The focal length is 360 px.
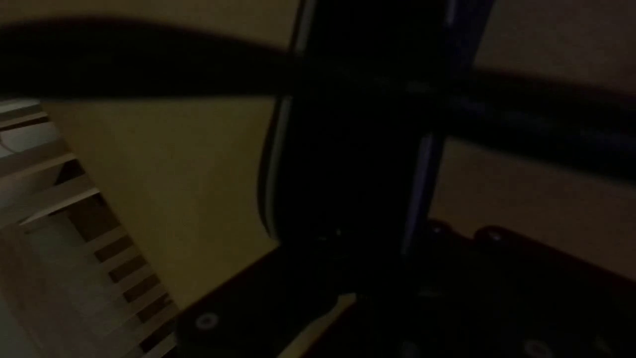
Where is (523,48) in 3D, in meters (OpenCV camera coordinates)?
(0.121, -0.078, 0.217)

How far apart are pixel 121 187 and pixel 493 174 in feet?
1.515

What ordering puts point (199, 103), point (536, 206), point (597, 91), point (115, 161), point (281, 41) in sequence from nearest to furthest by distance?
point (597, 91)
point (536, 206)
point (281, 41)
point (199, 103)
point (115, 161)

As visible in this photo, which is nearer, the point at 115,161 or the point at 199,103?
the point at 199,103

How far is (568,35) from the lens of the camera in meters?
0.205

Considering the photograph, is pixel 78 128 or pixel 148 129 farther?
pixel 78 128

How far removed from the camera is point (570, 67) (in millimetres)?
209

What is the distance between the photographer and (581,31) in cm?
20.2

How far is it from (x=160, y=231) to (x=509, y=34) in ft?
1.469

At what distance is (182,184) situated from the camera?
426 mm

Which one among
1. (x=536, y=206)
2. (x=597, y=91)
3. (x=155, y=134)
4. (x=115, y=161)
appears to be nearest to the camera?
(x=597, y=91)

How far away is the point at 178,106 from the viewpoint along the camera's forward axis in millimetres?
386

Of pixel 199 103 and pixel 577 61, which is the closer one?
pixel 577 61

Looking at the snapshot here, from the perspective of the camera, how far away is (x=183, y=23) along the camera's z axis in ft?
1.127

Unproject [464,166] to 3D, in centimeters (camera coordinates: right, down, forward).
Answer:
(10.3, -1.0, 25.8)

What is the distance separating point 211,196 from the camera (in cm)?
40.6

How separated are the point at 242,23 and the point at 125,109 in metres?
0.213

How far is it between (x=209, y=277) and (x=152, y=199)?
0.408 feet

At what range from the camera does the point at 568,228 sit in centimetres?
23.9

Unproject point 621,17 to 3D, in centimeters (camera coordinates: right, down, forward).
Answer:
(15.9, -8.6, 19.2)

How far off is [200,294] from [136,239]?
130mm

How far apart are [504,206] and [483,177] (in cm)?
2.5

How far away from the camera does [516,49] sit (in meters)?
0.219
